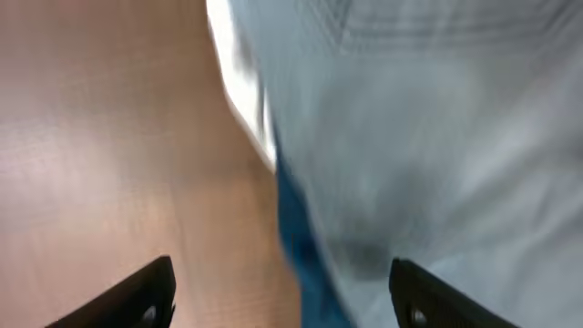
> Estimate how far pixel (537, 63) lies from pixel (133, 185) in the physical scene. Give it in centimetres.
21.1 centimetres.
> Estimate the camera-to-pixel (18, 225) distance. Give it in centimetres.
15.8 centimetres.
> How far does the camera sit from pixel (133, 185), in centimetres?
15.5 centimetres.
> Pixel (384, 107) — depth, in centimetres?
14.4 centimetres.
